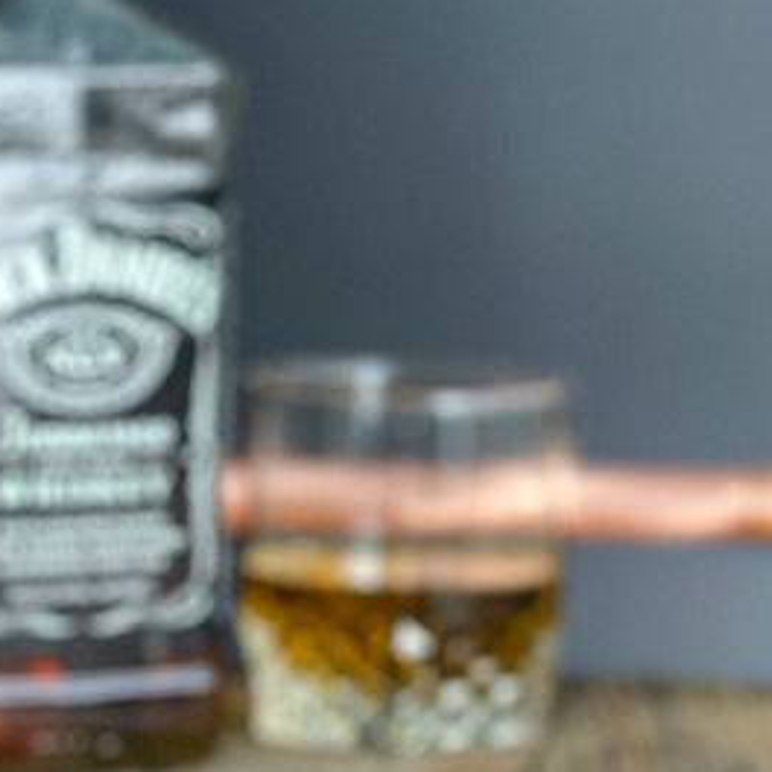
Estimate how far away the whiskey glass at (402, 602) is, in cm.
104.1
